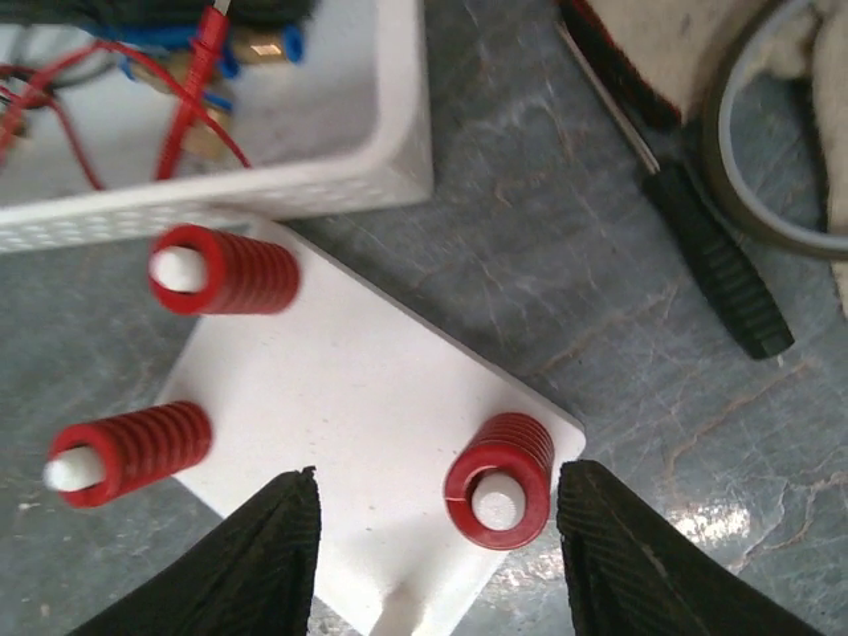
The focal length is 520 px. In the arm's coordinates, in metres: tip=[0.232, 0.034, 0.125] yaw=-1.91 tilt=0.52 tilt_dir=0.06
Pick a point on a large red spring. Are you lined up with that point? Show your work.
Large red spring: pixel (149, 444)
Spot straight below the gripper: (487, 405)
Gap right in the picture: about -0.121 m
Gap up in the picture: about -0.013 m
Picture right, in the arm's axes = (cos(yaw), sin(yaw)) = (cos(-1.91), sin(-1.91)) = (-0.333, -0.943)
Picture up, in the arm's axes = (-sin(yaw), cos(yaw)) = (0.943, -0.333)
Move = gap right * picture right + gap up * picture up = -0.121 * (-0.333, -0.943) + (-0.013) * (0.943, -0.333) = (0.028, 0.118) m
Target = tip + move = (0.232, 0.034) + (0.028, 0.118) = (0.260, 0.152) m
Length of the move = sqrt(0.028^2 + 0.118^2) = 0.121 m
Lined up (within 0.02 m)? 0.121 >= 0.02, so no
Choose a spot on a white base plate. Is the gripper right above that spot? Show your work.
White base plate: pixel (342, 384)
Spot straight below the gripper: (487, 405)
Gap right in the picture: about -0.058 m
Gap up in the picture: about 0.006 m
Picture right, in the arm's axes = (cos(yaw), sin(yaw)) = (cos(-1.91), sin(-1.91)) = (-0.333, -0.943)
Picture up, in the arm's axes = (-sin(yaw), cos(yaw)) = (0.943, -0.333)
Move = gap right * picture right + gap up * picture up = -0.058 * (-0.333, -0.943) + 0.006 * (0.943, -0.333) = (0.025, 0.053) m
Target = tip + move = (0.232, 0.034) + (0.025, 0.053) = (0.257, 0.087) m
Length of the move = sqrt(0.025^2 + 0.053^2) = 0.059 m
Lined up (within 0.02 m)? 0.059 >= 0.02, so no
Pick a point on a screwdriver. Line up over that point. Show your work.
Screwdriver: pixel (734, 290)
Spot straight below the gripper: (487, 405)
Gap right in the picture: about 0.083 m
Gap up in the picture: about 0.042 m
Picture right, in the arm's axes = (cos(yaw), sin(yaw)) = (cos(-1.91), sin(-1.91)) = (-0.333, -0.943)
Picture up, in the arm's axes = (-sin(yaw), cos(yaw)) = (0.943, -0.333)
Move = gap right * picture right + gap up * picture up = 0.083 * (-0.333, -0.943) + 0.042 * (0.943, -0.333) = (0.012, -0.092) m
Target = tip + move = (0.232, 0.034) + (0.012, -0.092) = (0.244, -0.058) m
Length of the move = sqrt(0.012^2 + (-0.092)^2) = 0.093 m
Lined up already (within 0.02 m)? 0.093 >= 0.02, so no
